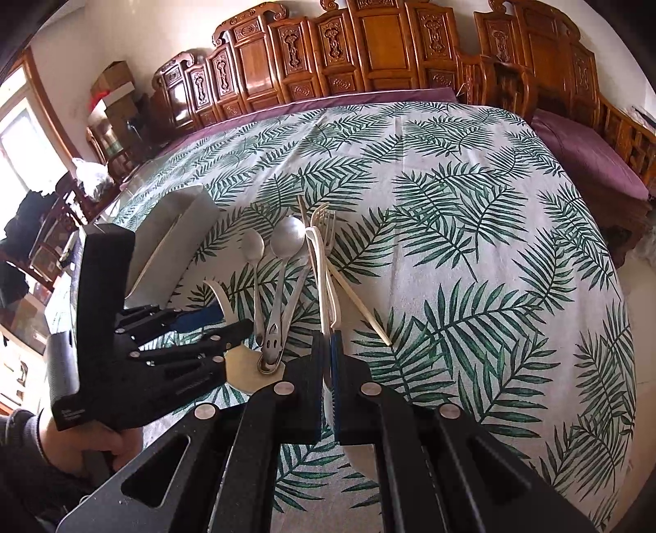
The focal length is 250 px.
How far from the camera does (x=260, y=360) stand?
0.201m

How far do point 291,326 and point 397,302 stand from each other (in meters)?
0.095

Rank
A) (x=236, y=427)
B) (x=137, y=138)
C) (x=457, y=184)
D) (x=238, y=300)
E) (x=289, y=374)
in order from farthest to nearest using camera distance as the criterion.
(x=137, y=138), (x=457, y=184), (x=238, y=300), (x=289, y=374), (x=236, y=427)

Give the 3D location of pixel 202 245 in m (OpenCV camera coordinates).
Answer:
(-0.177, -0.045, 0.327)

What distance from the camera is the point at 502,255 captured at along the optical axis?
206 mm

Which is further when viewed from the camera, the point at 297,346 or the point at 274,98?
the point at 274,98

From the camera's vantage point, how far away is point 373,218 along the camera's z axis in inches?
10.78

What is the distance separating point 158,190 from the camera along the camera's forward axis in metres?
0.547

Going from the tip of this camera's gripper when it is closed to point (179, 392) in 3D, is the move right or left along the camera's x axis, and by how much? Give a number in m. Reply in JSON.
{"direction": "left", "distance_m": 0.083}

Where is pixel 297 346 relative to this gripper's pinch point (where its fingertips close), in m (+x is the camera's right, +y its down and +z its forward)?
(-0.025, 0.022, 0.078)

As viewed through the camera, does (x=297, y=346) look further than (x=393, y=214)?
No

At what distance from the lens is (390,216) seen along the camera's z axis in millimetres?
270

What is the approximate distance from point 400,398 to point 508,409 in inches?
5.38

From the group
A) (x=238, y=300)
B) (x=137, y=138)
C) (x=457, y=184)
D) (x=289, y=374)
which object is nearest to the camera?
(x=289, y=374)

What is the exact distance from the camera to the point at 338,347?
0.108 m

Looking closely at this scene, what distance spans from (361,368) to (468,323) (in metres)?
0.133

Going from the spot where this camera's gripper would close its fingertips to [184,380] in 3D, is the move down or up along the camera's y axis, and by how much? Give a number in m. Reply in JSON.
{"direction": "down", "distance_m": 0.023}

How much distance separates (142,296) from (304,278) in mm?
197

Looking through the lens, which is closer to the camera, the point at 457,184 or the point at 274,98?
the point at 457,184

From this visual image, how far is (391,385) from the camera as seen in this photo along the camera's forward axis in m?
0.170

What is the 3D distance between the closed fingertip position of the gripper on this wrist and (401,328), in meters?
0.088

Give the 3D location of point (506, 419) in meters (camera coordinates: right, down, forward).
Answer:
(0.132, 0.104, 0.128)

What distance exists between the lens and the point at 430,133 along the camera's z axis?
37.2 cm

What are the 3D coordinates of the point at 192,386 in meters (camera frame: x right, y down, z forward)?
(-0.077, 0.063, 0.120)

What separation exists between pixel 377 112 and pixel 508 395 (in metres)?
0.567

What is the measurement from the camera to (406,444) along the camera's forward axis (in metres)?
0.054

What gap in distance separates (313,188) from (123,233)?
0.278 metres
